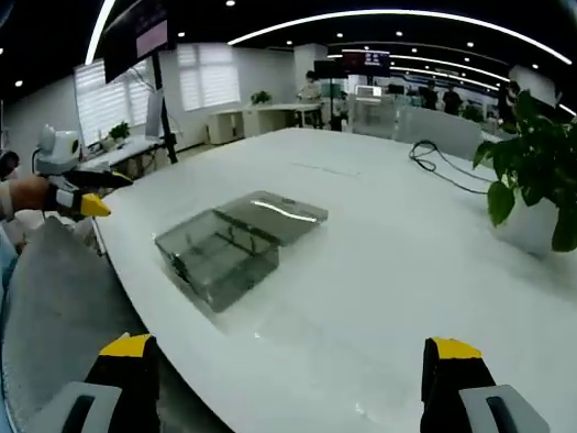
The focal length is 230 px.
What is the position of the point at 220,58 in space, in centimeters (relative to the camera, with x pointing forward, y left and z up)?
(437.3, 158.2, 373.7)

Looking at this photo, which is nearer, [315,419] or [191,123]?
[315,419]

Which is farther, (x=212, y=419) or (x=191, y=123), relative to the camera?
(x=191, y=123)

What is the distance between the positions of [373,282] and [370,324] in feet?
0.249

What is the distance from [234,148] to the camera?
1.105m

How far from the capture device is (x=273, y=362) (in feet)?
0.736

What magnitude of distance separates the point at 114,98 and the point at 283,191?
15.591 ft

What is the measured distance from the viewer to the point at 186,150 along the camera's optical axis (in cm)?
462.4

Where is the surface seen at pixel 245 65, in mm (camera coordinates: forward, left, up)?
(4864, 1065, 3807)

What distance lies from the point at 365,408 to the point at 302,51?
6.596 m

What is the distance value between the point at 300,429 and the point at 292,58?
7481 millimetres

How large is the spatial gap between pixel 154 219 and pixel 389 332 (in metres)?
0.582

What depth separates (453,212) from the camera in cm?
47.9

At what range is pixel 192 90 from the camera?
13.905 ft

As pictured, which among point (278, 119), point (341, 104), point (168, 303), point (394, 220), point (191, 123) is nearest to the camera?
point (168, 303)

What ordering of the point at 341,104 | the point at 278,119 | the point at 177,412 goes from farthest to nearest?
the point at 278,119
the point at 341,104
the point at 177,412

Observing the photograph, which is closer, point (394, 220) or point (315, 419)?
point (315, 419)

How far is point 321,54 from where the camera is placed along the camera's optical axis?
4952 millimetres

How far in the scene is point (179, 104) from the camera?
4.149 metres

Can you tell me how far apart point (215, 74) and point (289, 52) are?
8.349ft

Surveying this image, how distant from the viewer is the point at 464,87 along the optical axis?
3.804 meters

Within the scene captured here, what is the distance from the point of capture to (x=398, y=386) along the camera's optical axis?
7.06 inches

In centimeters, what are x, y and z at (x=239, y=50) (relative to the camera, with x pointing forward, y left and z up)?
(456.7, 121.0, 413.9)
